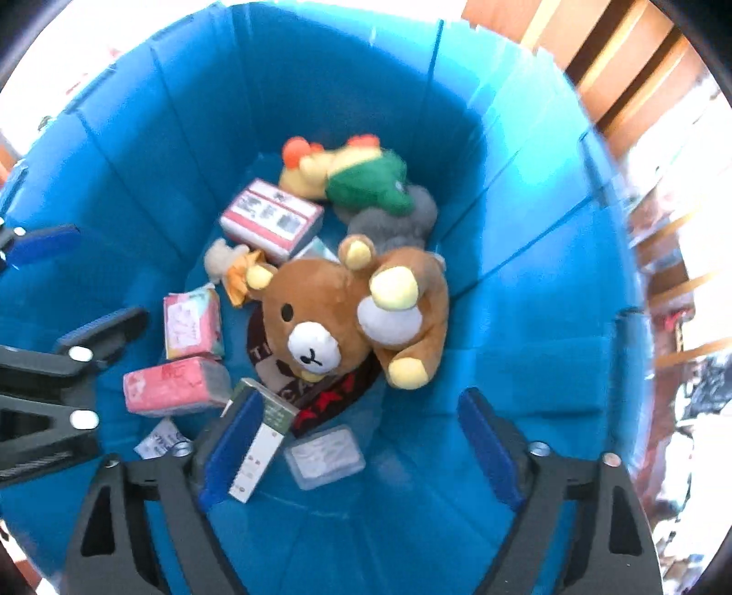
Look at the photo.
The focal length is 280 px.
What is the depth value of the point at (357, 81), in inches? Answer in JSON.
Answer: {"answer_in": 10.4}
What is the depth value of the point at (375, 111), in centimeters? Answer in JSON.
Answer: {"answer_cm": 30.6}
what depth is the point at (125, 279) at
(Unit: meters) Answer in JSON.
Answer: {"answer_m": 0.222}
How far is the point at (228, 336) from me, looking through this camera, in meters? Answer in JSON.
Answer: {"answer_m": 0.324}
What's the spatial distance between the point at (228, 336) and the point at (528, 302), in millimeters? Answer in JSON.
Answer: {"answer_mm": 321}
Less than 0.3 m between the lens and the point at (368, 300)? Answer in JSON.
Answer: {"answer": true}
